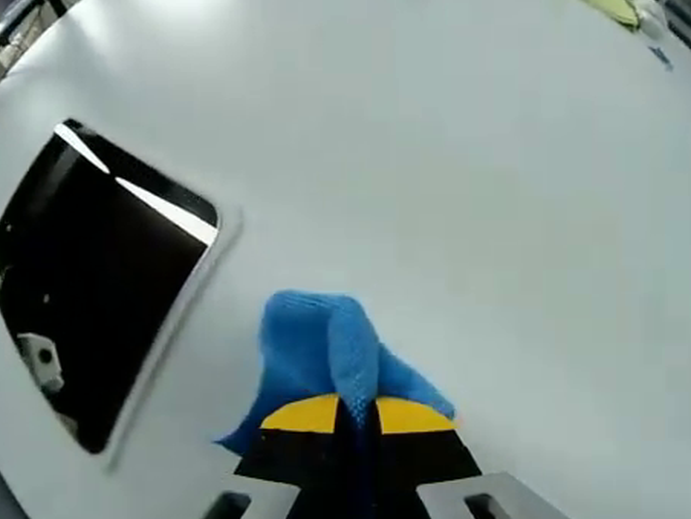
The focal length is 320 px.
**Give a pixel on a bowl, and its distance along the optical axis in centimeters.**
can't see any bowl

